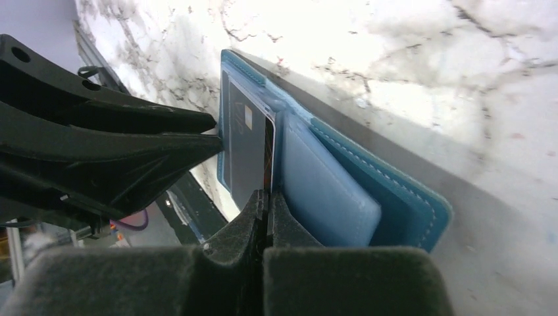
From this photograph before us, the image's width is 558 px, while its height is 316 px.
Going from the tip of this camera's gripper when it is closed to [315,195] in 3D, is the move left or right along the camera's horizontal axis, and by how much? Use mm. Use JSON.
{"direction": "right", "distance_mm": 19}

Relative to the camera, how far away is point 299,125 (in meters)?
0.12

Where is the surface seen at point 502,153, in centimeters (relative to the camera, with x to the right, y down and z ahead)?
(6.6, -0.2, 8.4)

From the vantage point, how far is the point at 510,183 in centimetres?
8.5

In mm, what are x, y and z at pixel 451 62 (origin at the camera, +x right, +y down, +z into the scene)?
(53, -31, 89)

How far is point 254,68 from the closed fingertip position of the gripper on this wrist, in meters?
0.07

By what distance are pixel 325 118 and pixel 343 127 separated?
0.036 ft

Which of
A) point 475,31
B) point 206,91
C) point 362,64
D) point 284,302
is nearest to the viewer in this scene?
point 284,302

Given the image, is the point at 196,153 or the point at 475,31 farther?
the point at 196,153

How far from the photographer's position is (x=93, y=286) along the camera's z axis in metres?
0.03

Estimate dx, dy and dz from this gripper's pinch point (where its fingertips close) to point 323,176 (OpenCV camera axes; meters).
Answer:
(0.021, -0.013, -0.043)

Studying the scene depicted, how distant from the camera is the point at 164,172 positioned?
18.8 cm

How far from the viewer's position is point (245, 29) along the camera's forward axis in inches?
6.40

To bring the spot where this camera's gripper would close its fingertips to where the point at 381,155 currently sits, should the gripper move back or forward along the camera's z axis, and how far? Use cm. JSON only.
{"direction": "back", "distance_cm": 3.4}

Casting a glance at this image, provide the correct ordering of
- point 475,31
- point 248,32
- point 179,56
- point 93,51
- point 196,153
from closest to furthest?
point 475,31 → point 248,32 → point 196,153 → point 179,56 → point 93,51

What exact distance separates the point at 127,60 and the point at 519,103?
0.39 m

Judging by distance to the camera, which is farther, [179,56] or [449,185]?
[179,56]

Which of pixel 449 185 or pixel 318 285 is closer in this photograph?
pixel 318 285

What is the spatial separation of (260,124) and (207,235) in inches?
7.61

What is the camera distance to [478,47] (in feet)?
0.27

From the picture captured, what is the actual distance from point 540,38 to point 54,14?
2.385 ft

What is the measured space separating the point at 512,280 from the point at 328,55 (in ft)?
0.34

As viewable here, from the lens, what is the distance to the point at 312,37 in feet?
0.42

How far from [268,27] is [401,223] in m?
0.11

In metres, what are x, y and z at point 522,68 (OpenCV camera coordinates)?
(0.065, -0.025, 0.076)

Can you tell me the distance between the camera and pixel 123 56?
14.37 inches

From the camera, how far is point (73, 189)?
14.6 centimetres
